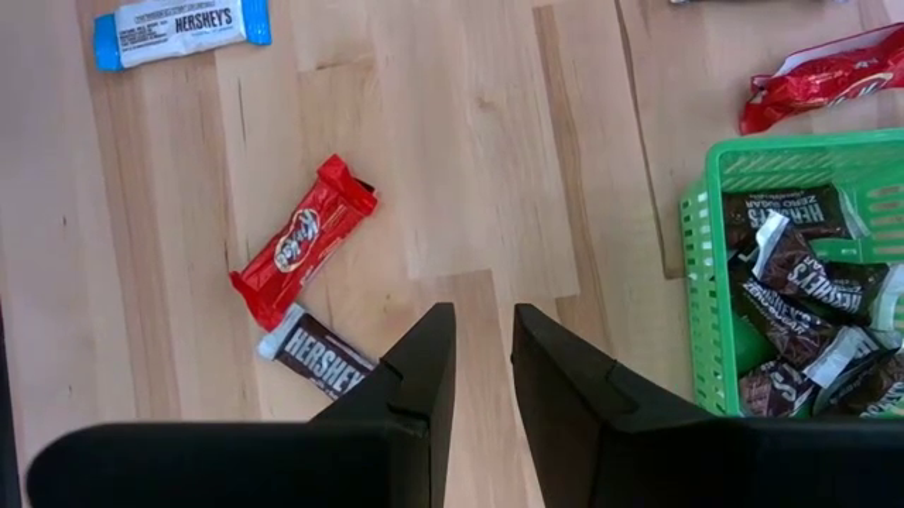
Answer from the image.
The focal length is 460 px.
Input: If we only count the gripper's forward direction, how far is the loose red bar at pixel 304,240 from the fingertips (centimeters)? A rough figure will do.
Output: 13 cm.
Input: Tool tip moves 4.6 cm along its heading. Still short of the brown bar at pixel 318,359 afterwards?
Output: Yes.
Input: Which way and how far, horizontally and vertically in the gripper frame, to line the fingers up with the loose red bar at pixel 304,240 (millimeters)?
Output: Left by 85 mm, then down by 22 mm.
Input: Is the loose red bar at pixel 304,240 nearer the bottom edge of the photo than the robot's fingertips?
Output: No.
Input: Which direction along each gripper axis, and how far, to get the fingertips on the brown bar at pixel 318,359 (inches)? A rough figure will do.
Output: Left by 3 in, then down by 3 in, then forward by 4 in.
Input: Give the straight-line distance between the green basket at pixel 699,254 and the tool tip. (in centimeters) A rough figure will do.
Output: 14 cm.
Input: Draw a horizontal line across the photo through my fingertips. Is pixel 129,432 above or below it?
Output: Below.
